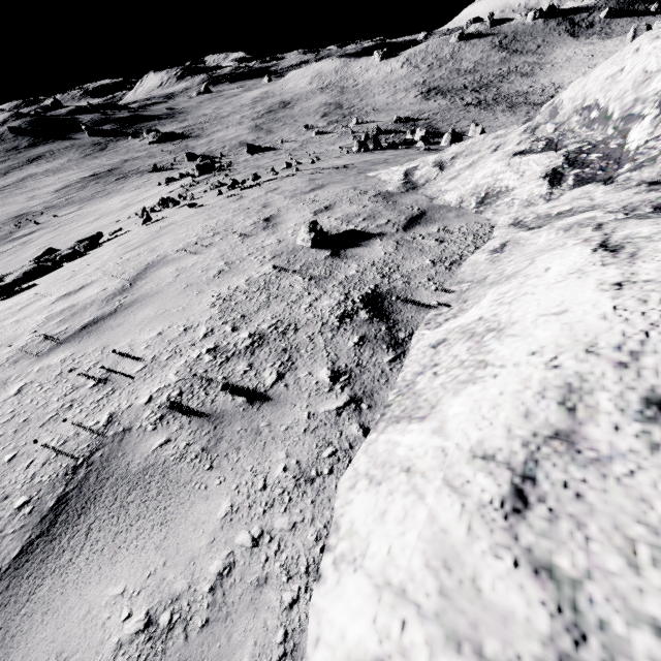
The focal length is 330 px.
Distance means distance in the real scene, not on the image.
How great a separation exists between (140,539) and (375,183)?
24.4 feet

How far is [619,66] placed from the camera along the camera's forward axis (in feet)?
13.4

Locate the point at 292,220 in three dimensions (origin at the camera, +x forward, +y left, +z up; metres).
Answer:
(5.54, 0.63, 1.84)

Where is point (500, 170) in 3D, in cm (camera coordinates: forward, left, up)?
(441, -227, 213)

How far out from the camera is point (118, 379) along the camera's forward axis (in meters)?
2.46

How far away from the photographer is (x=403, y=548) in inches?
41.5

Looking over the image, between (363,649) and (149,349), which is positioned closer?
(363,649)

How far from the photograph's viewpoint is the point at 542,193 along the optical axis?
3.63 meters

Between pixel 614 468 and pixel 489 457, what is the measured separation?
0.34 metres

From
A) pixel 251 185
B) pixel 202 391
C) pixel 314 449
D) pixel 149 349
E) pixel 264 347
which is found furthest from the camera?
pixel 251 185

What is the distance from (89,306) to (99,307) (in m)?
0.27

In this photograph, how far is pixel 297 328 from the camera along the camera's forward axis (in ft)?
8.30

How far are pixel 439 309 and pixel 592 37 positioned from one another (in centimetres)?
10768

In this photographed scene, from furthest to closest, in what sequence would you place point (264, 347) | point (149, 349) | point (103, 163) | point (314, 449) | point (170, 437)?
point (103, 163) > point (149, 349) > point (264, 347) > point (170, 437) > point (314, 449)

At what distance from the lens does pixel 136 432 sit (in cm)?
190

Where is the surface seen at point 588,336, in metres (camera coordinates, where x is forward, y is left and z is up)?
(1.30, -1.02, -0.02)

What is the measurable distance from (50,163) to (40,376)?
9605cm

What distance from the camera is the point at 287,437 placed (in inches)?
65.6

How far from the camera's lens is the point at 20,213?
38594mm

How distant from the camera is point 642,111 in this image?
3500mm

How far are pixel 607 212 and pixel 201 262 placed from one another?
4.41 m

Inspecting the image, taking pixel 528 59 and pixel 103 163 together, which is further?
pixel 528 59

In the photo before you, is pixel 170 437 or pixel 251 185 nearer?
pixel 170 437
